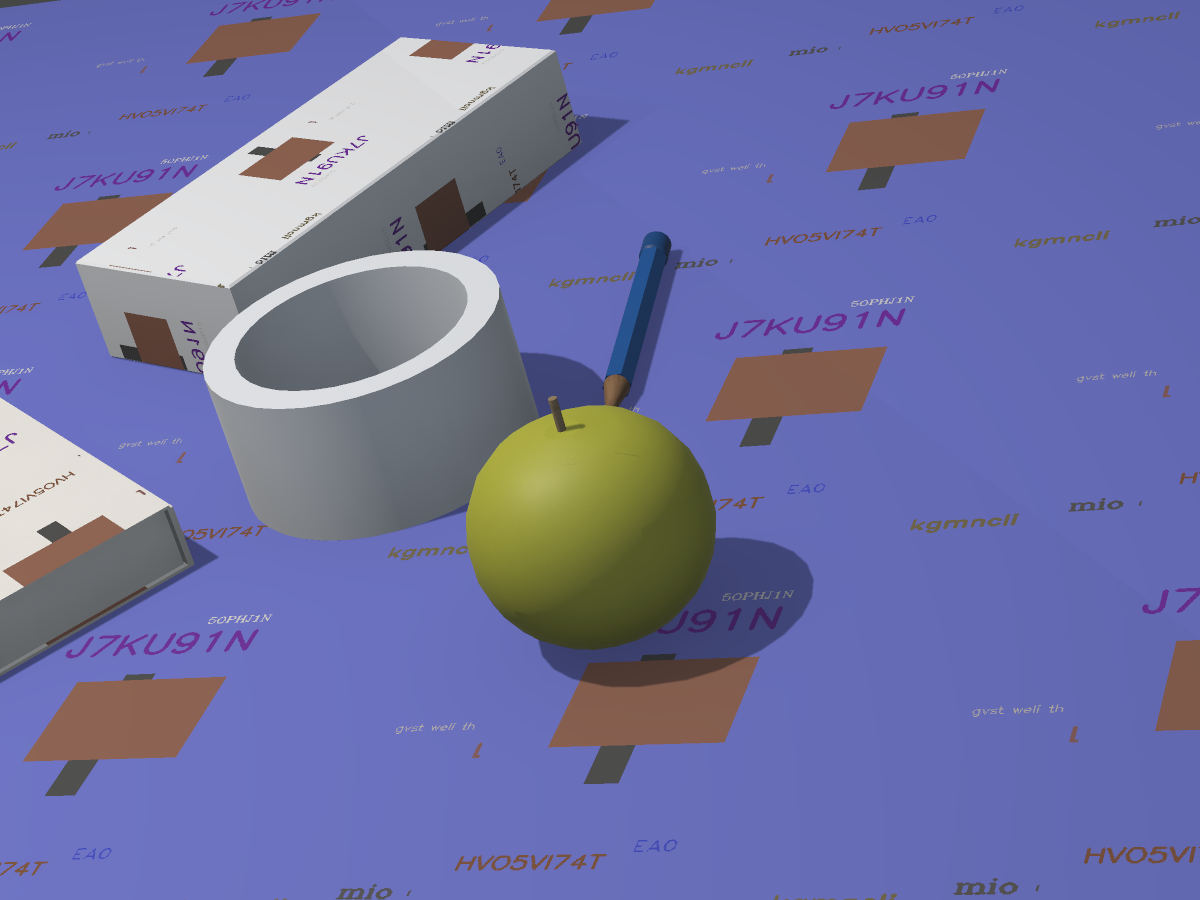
distance from camera to the box seen at (333, 190)	43.4 in.
the pencil seen at (636, 317) camera distance	40.5 in.
the surface at (385, 409) z-depth	37.3 in.
nearer the camera, the surface at (538, 535) or the surface at (359, 109)	The surface at (538, 535).
the surface at (122, 365) camera distance	44.0 in.
